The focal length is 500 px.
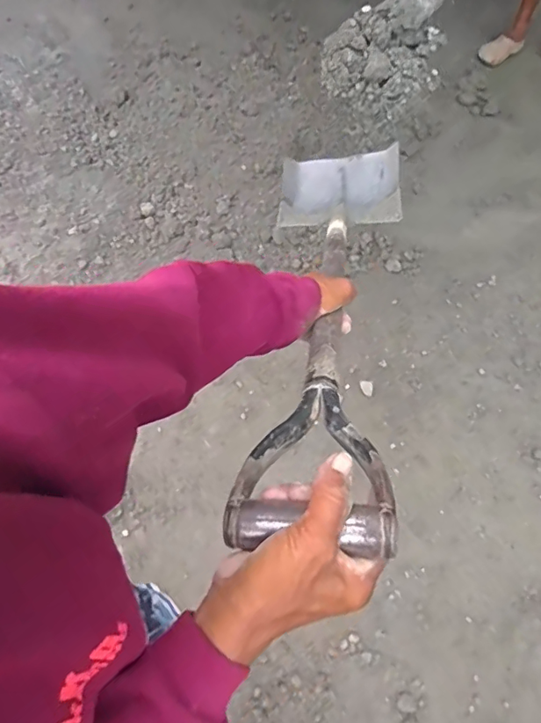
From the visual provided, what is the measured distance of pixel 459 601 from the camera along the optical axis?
127.5cm

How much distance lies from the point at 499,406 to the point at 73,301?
5.241 ft

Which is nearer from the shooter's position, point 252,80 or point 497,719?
point 497,719

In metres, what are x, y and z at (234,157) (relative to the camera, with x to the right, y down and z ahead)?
(-0.130, -0.746, 1.812)

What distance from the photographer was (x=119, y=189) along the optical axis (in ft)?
6.459

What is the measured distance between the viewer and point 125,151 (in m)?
2.003

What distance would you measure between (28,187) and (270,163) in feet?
3.254

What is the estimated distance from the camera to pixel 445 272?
1.818m

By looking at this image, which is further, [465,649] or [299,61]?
[299,61]

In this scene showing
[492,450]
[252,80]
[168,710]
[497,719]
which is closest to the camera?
[168,710]

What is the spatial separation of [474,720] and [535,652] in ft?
0.761

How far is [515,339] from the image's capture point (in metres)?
1.706

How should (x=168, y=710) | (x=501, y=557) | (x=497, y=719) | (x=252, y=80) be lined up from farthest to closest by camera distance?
(x=252, y=80)
(x=501, y=557)
(x=497, y=719)
(x=168, y=710)

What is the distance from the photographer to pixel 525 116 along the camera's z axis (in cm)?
224.7

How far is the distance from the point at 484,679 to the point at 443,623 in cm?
14.2

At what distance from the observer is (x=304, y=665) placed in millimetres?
1190

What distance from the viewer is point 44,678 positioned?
18.5 cm

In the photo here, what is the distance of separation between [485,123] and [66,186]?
182.7 centimetres

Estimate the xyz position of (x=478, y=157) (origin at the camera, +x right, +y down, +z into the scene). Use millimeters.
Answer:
(915, -899, 2186)

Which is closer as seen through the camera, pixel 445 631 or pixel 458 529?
pixel 445 631

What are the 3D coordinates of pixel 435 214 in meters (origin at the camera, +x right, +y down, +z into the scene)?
(0.666, -0.595, 2.007)

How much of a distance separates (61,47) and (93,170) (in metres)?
0.818

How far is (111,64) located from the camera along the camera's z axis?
2285 millimetres
